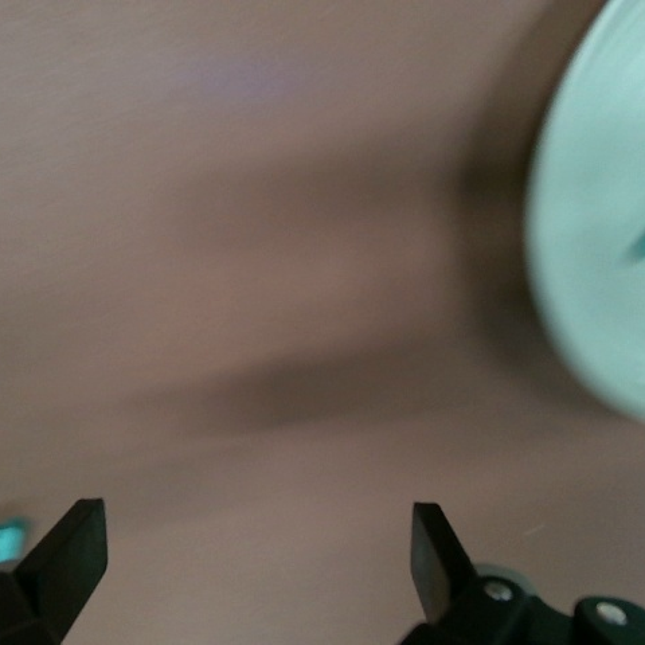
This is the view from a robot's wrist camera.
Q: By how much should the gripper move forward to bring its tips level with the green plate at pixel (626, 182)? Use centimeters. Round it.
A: About 4 cm.
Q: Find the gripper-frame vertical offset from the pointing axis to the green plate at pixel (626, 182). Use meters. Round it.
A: It's 0.11 m up in the gripper's frame.
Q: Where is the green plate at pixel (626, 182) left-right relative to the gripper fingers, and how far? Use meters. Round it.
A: 0.13 m to the right, more or less.
